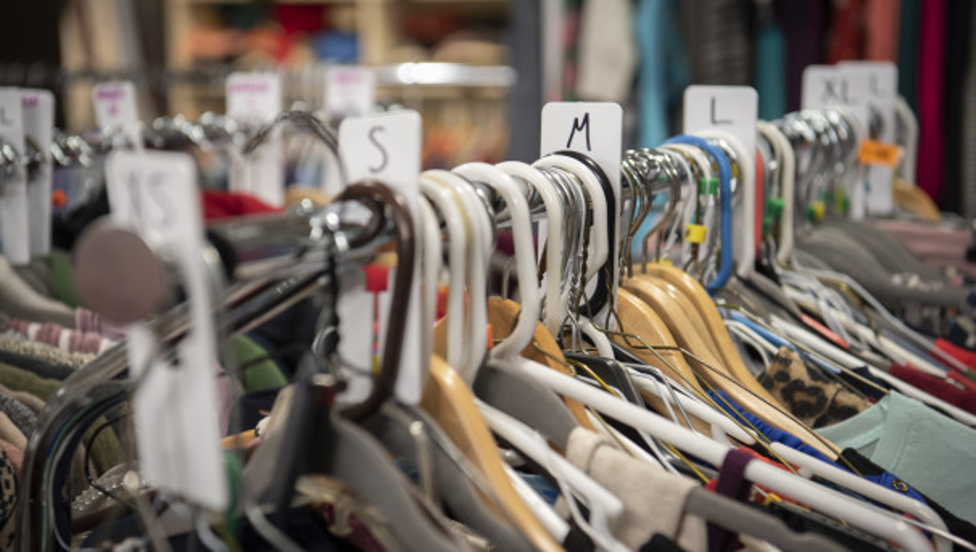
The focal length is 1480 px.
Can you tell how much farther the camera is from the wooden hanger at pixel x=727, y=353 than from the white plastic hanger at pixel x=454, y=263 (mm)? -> About 216 mm.
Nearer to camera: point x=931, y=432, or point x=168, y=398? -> Point x=168, y=398.
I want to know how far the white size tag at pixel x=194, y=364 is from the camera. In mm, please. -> About 893 mm.
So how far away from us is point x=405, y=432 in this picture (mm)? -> About 986 mm.
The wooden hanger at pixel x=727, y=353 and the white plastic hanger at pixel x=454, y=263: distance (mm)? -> About 317 mm.
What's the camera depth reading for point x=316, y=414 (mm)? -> About 960 mm.
